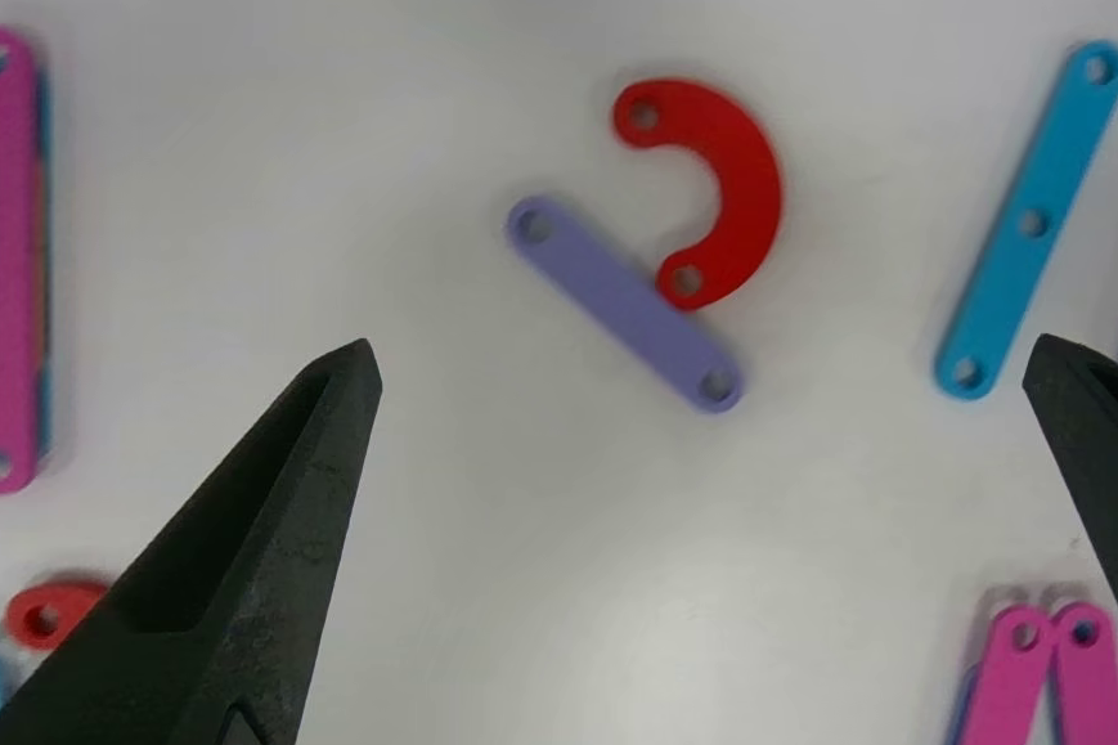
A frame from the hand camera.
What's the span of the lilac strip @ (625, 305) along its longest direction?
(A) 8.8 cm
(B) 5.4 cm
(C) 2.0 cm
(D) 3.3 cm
A
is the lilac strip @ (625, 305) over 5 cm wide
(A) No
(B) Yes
A
